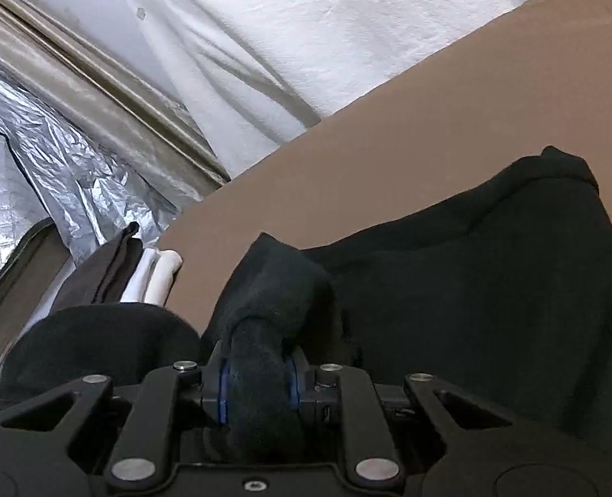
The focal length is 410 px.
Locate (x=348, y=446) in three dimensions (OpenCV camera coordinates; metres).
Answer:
(0.008, 0.033, 0.064)

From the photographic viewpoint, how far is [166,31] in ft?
2.56

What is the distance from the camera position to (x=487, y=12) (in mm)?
543

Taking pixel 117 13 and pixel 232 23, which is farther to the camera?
pixel 117 13

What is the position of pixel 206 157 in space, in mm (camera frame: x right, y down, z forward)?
(-320, -300, 1310)

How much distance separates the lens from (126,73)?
3.931 feet

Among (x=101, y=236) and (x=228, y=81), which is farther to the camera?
(x=101, y=236)

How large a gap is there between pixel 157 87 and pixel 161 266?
86.7 centimetres

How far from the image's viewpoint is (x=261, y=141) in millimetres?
906

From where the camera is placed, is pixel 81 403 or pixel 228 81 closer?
pixel 81 403

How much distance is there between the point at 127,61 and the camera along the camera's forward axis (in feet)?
3.94

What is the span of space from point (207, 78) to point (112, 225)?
623mm

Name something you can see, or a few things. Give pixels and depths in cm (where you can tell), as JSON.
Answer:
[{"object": "brown table", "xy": [536, 83]}, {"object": "beige curtain", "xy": [49, 56], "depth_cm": 103.2}]

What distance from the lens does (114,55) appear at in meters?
1.20

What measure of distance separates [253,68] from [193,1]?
7.20 inches

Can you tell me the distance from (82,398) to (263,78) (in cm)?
75.6

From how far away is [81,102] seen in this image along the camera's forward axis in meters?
1.10

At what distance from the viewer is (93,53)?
1135mm
